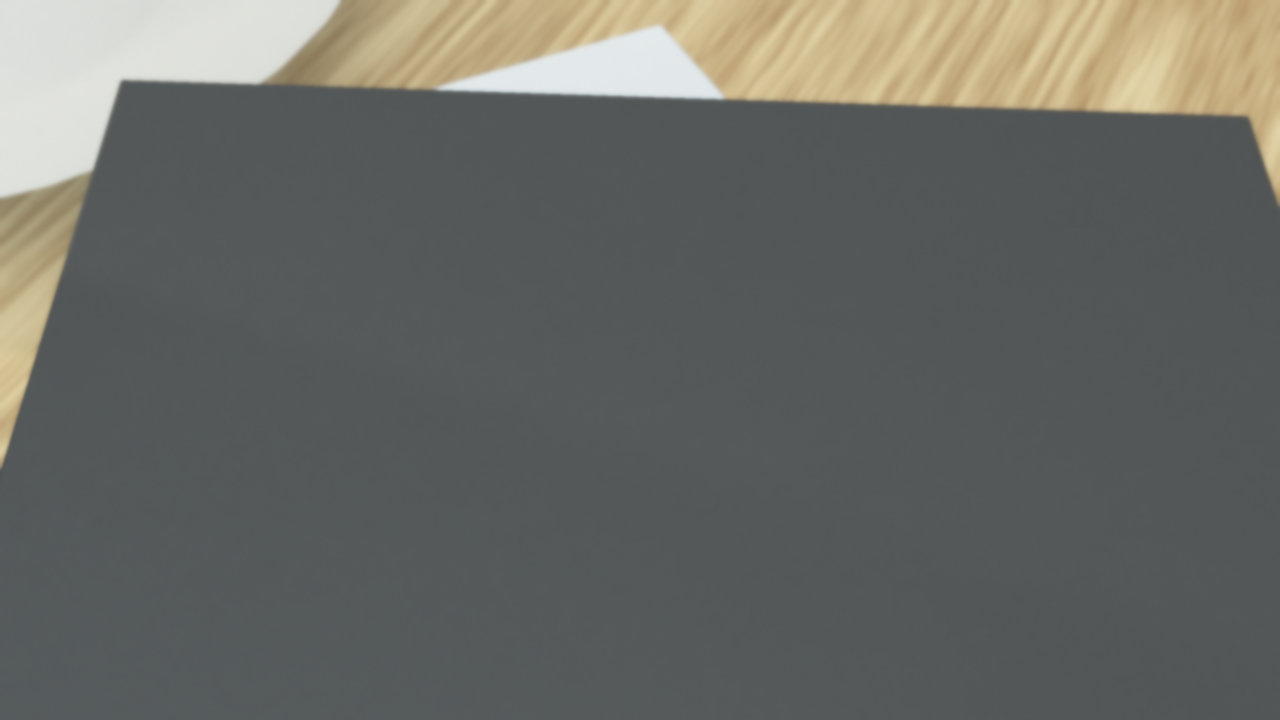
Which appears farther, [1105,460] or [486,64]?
[486,64]

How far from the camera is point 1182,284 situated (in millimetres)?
282

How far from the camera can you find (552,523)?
0.246 meters

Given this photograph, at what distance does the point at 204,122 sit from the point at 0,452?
0.327ft

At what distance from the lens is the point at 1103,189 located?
0.970 feet

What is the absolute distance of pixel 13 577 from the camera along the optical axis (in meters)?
0.237

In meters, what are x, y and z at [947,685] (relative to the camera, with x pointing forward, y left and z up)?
(0.231, -0.035, -0.037)

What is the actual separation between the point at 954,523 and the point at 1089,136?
0.270ft

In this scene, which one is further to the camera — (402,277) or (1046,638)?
(402,277)

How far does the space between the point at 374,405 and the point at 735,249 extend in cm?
5.7

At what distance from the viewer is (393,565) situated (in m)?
0.241

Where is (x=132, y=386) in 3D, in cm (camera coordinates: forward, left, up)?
(26.0, 6.5, -0.3)

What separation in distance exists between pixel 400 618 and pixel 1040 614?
0.075 metres

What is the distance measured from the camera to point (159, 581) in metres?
0.238

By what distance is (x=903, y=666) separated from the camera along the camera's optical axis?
233 mm

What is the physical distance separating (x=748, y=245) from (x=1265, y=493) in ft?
0.252

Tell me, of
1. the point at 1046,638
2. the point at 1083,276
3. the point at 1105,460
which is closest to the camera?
the point at 1046,638

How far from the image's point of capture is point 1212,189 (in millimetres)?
297

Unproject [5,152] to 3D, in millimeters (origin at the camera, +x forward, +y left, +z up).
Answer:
(407, 127, 41)

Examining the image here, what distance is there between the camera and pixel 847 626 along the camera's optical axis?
0.777ft

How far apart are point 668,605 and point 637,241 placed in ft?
0.211

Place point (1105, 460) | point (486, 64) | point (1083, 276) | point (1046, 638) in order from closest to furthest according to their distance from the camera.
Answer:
point (1046, 638)
point (1105, 460)
point (1083, 276)
point (486, 64)

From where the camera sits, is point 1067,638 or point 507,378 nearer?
point 1067,638
